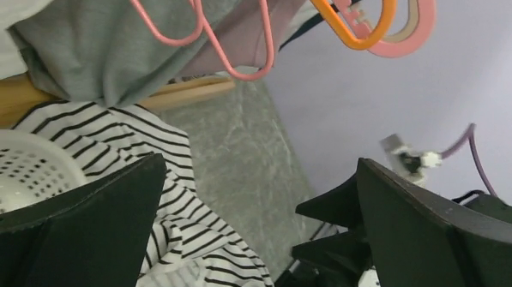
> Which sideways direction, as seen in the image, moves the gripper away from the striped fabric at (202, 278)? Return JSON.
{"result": "right"}
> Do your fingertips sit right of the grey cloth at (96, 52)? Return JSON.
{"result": true}
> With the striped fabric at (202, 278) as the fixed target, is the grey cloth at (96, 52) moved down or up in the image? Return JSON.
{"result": "down"}
